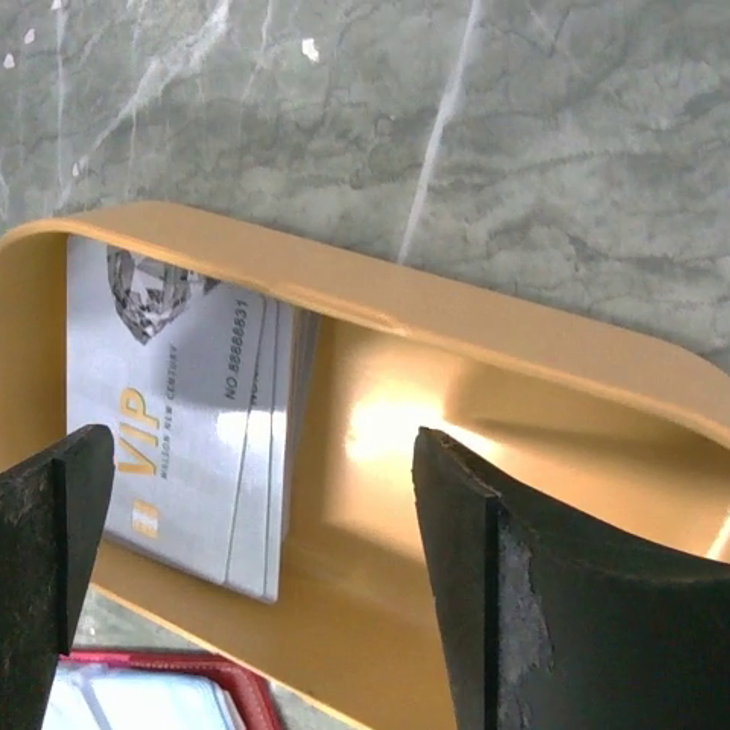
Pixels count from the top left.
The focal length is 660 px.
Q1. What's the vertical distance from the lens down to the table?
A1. about 0.151 metres

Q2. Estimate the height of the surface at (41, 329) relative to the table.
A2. about 0.027 metres

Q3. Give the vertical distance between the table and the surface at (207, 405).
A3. about 0.031 metres

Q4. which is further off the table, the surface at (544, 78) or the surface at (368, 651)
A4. the surface at (368, 651)

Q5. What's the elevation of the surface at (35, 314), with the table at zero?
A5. about 0.029 metres

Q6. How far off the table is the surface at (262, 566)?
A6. about 0.031 metres

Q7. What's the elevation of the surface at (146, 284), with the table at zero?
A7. about 0.032 metres

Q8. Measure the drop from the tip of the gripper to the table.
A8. about 0.035 metres

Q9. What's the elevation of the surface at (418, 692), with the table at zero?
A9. about 0.029 metres

